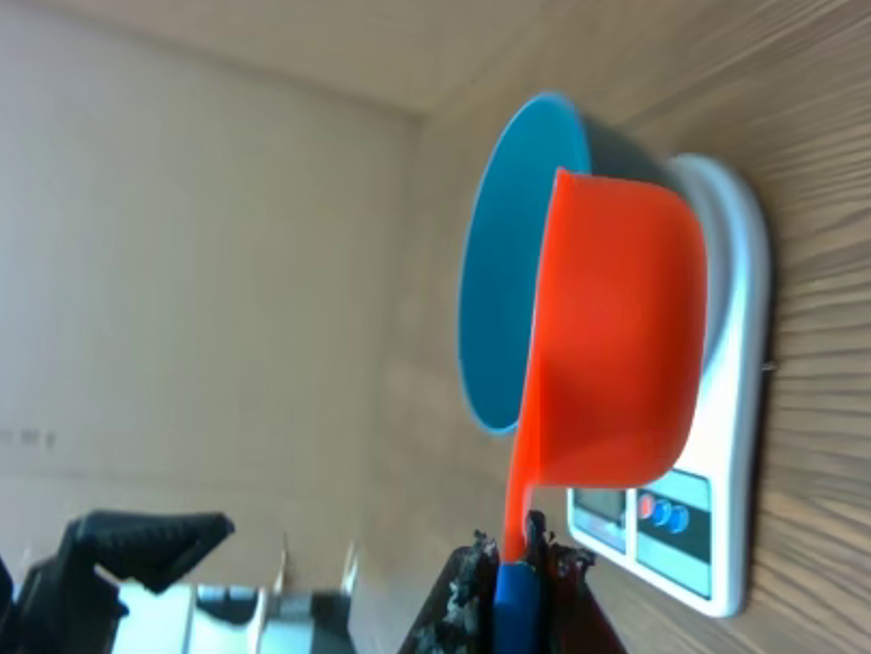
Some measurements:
- Check the distance from my fingertips to the white scale at (x=665, y=528).
- 26 centimeters.
- If I'm the end effector, what's the offset to the blue bowl at (x=551, y=140) from my fingertips?
- 1 centimeter right, 1 centimeter up and 31 centimeters forward.
